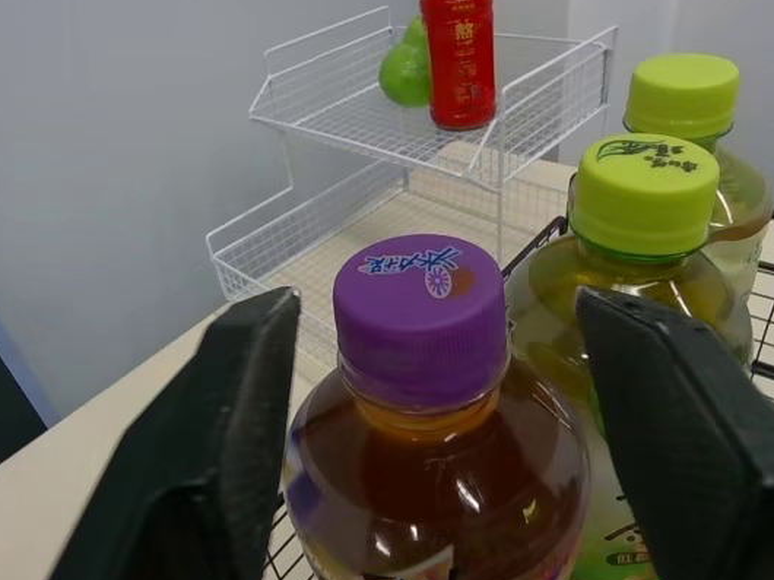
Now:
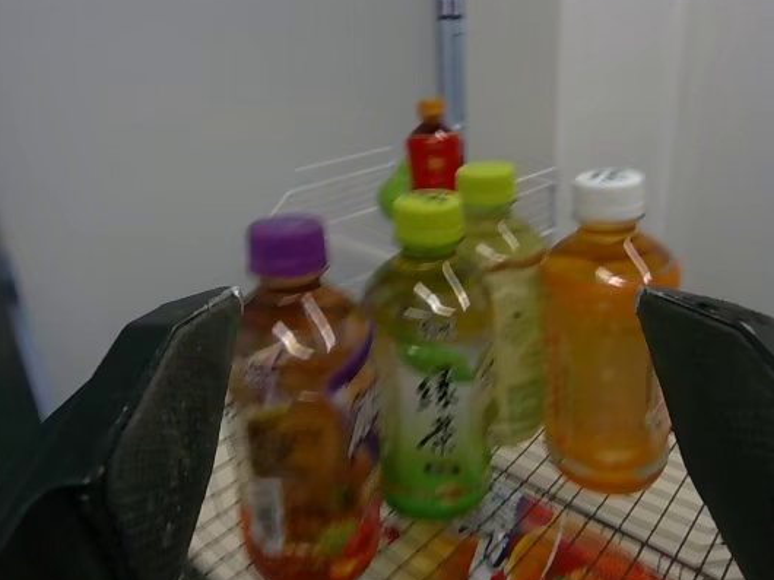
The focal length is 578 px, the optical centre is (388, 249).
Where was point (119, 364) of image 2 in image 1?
on the gripper
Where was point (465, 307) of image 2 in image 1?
hidden
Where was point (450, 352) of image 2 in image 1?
hidden
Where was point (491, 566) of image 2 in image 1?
out of view
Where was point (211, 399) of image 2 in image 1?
on the gripper
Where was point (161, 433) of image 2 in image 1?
on the gripper
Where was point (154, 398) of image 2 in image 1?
on the gripper
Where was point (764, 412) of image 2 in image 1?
on the gripper
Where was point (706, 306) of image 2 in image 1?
on the gripper
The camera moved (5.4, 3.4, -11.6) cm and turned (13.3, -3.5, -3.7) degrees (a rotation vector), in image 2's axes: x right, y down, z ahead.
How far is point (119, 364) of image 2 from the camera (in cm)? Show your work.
In image 1: it moves with the camera, so can't triangulate
Estimated depth ~ 7.0 cm
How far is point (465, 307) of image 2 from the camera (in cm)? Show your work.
In image 1: hidden, so can't triangulate
Estimated depth ~ 25.0 cm
